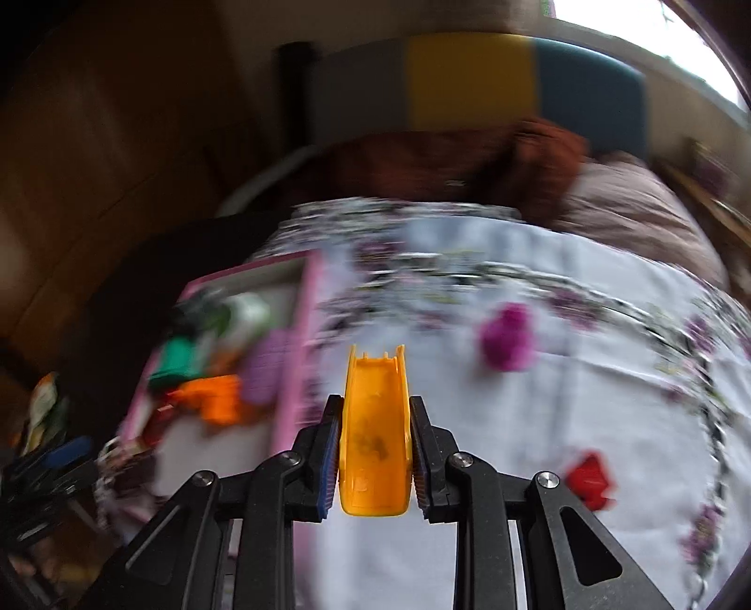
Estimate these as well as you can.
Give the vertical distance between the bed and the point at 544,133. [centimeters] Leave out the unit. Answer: 7.3
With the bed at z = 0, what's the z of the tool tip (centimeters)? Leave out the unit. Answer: 7.6
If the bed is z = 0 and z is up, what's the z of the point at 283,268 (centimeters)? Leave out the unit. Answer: 1.7
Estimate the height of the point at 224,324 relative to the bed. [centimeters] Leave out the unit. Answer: 4.7
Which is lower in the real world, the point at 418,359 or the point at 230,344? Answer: point at 418,359
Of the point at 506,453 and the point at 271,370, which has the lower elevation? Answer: point at 506,453
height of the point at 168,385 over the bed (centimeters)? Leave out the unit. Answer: 1.8
